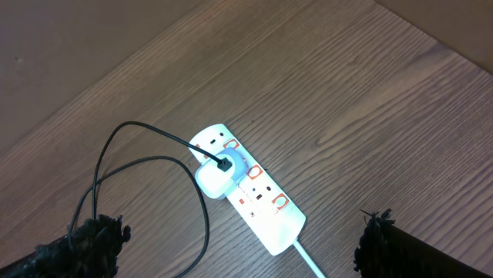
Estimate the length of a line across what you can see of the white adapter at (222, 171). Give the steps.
Real span: about 6.8 cm
Opposite edges: (202, 190), (241, 156)
Span in the image = sqrt((241 - 202)^2 + (190 - 156)^2) = 52 px
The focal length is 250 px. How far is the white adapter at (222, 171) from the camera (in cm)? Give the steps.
Distance from the camera = focal length * real span / span in the image = 250 * 6.8 / 52 = 32.7 cm
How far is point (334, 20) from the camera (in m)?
0.441
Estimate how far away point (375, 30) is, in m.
0.418
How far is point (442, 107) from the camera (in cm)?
35.7
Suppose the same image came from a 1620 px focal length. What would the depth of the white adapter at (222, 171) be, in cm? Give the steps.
Distance from the camera = focal length * real span / span in the image = 1620 * 6.8 / 52 = 211.8 cm
